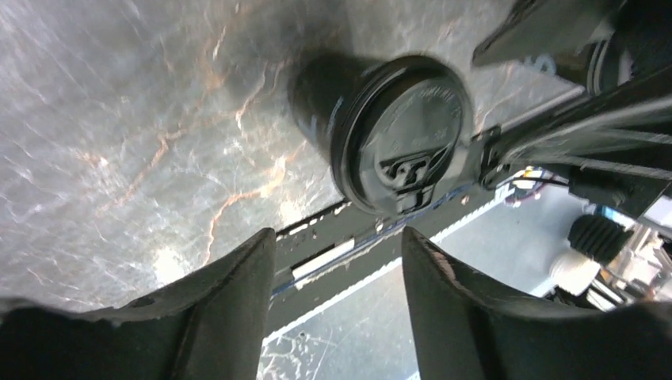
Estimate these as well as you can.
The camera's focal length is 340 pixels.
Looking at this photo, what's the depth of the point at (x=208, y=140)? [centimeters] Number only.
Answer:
22
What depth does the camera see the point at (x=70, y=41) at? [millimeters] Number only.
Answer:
164
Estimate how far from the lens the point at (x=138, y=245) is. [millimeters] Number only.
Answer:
233
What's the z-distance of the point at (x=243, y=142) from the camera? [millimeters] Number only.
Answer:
237
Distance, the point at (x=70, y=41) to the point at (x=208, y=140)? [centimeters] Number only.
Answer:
8
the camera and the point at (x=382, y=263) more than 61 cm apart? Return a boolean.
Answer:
false
